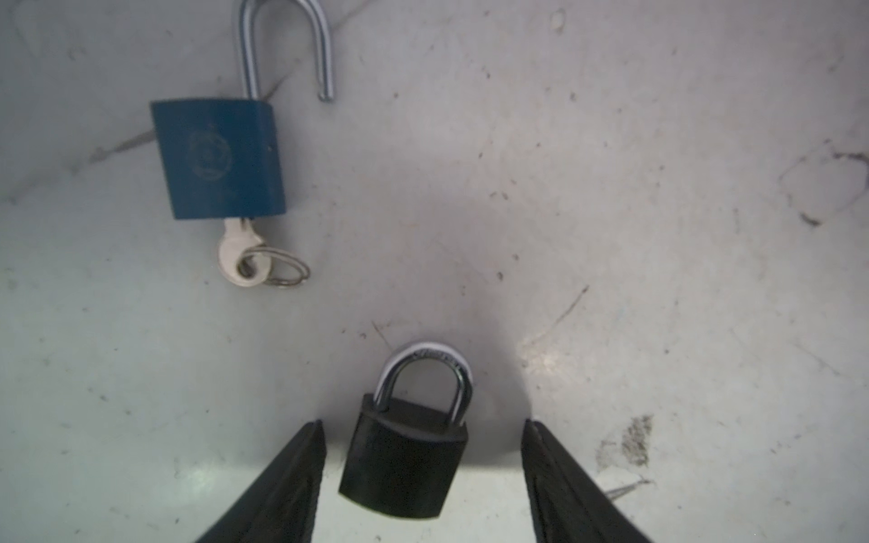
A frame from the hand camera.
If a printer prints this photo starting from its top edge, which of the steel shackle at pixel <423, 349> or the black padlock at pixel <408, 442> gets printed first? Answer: The steel shackle.
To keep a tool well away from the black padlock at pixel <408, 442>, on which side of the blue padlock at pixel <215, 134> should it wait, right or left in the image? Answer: Left.
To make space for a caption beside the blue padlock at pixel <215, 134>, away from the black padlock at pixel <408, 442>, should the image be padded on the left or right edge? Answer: Left.
